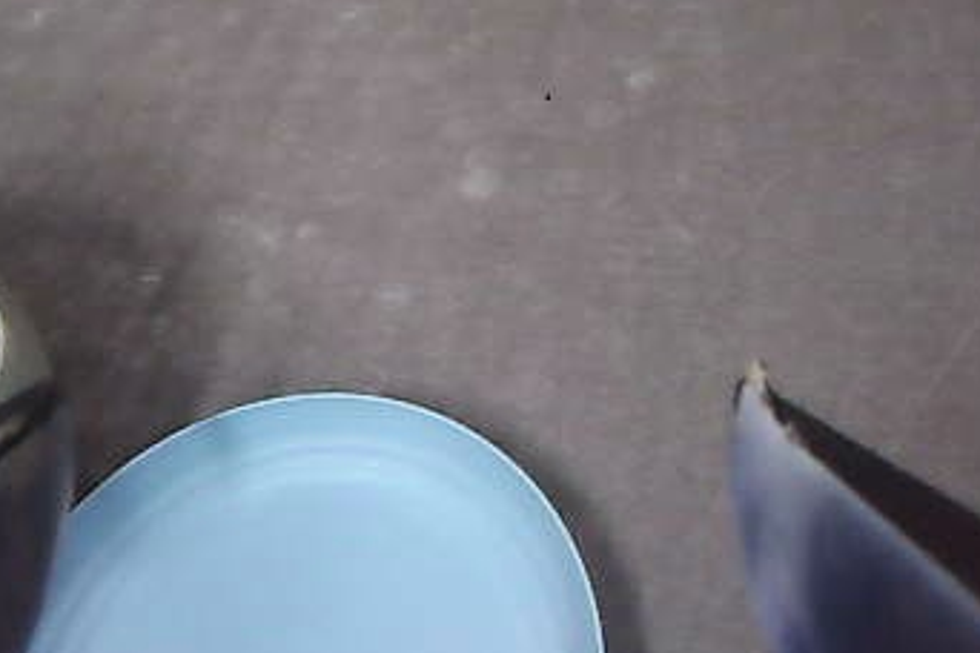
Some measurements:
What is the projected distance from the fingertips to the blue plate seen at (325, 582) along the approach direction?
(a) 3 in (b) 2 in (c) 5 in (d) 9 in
(d)
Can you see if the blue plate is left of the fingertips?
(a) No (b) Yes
(b)
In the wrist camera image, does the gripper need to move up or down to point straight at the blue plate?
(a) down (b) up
(a)
